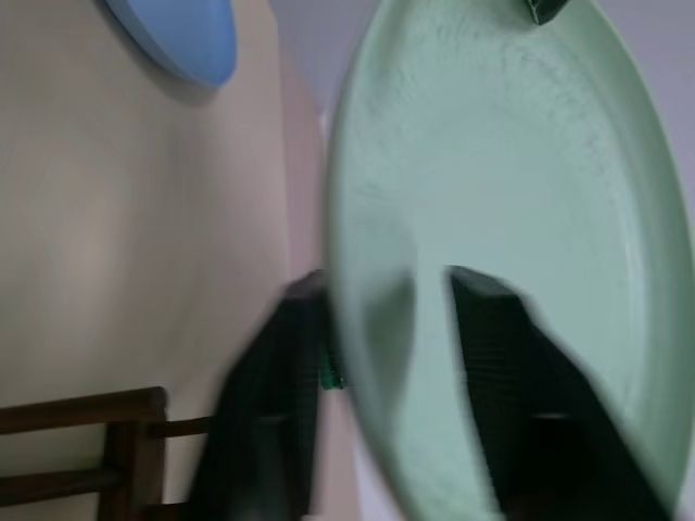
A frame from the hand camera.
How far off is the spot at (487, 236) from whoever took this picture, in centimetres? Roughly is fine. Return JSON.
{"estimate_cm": 14}
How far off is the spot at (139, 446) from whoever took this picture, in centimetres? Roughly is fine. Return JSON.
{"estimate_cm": 21}
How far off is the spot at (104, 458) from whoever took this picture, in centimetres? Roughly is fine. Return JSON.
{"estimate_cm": 21}
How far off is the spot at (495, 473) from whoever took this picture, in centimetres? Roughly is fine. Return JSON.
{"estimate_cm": 7}
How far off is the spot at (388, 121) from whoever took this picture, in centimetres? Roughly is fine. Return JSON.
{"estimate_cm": 11}
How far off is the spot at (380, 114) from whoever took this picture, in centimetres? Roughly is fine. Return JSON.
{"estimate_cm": 11}
